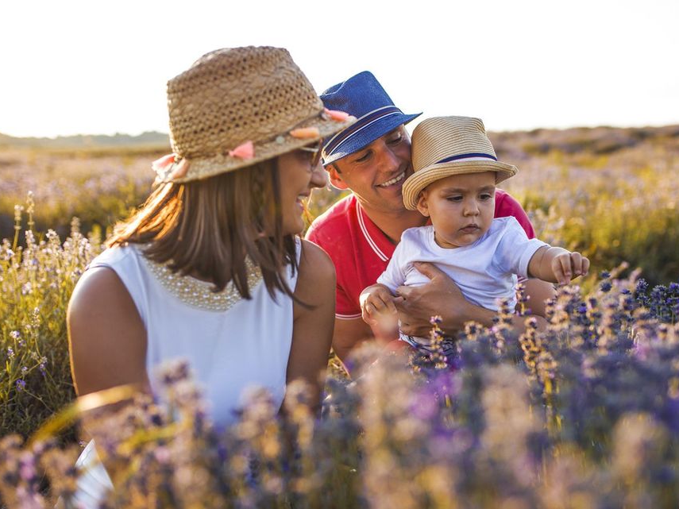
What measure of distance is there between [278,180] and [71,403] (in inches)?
70.5

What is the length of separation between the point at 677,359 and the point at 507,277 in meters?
1.79

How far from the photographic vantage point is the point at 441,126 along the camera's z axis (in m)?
3.03

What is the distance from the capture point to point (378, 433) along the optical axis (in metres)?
0.91

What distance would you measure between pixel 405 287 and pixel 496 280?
45 cm

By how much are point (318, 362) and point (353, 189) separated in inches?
45.8

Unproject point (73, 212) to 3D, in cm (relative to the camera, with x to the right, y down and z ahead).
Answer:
(-334, -53, 800)

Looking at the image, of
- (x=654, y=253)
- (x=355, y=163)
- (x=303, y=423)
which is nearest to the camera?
(x=303, y=423)

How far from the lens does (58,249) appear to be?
3800mm

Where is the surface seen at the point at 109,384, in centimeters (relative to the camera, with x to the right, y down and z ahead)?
(-70, 40, 194)

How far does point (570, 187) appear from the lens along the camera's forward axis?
382 inches

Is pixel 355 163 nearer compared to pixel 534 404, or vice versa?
pixel 534 404

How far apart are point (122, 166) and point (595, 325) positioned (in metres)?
14.2

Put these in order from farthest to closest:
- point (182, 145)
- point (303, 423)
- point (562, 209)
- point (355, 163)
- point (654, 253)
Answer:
point (562, 209) → point (654, 253) → point (355, 163) → point (182, 145) → point (303, 423)

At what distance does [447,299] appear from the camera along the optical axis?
9.35 ft

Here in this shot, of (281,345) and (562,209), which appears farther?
(562,209)

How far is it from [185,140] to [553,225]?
4.22 m

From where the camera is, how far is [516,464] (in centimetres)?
76

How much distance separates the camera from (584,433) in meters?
1.20

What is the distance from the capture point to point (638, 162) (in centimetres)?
1875

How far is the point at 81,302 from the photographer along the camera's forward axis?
1.94m

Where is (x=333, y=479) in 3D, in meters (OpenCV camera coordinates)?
(-0.01, 0.51, 1.40)
